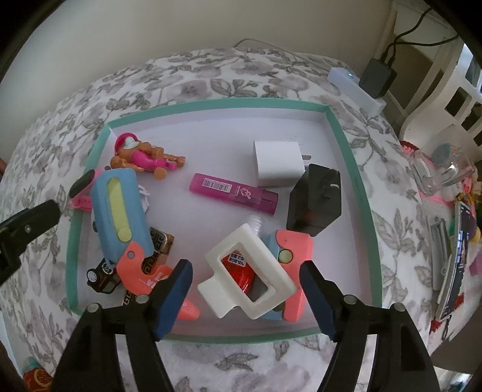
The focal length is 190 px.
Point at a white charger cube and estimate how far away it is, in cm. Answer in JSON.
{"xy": [278, 159], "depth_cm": 15.2}
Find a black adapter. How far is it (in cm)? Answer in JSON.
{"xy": [375, 87], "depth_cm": 18.7}
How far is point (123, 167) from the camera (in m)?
0.13
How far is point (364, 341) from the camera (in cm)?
4.5
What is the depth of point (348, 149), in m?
0.16
